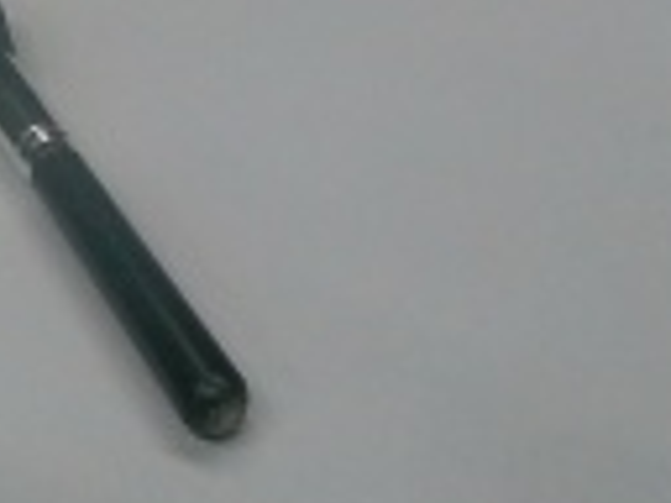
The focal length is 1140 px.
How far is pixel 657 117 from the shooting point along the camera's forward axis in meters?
0.248

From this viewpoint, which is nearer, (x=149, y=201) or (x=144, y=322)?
(x=144, y=322)

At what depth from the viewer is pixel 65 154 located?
22.1 cm

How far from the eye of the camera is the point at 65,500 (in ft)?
0.580

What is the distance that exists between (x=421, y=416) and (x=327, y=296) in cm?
3.2

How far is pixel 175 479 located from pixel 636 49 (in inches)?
6.08

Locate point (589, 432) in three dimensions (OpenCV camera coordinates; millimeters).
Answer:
(40, 28, 186)

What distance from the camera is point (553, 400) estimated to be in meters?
0.190

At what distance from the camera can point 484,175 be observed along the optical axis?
23.5 cm

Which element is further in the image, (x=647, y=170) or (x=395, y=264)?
(x=647, y=170)

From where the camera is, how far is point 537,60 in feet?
0.876

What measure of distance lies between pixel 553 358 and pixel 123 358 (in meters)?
0.073

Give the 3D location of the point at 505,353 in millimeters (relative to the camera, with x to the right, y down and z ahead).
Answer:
(29, 17, 198)

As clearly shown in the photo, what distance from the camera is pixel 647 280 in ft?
0.691

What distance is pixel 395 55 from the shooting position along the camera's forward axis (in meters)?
0.270

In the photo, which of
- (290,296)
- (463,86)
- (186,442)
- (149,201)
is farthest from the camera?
(463,86)

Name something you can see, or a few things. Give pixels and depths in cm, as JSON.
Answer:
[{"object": "makeup brush", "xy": [81, 217], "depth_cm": 20.9}]

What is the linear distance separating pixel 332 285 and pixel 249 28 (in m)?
0.095
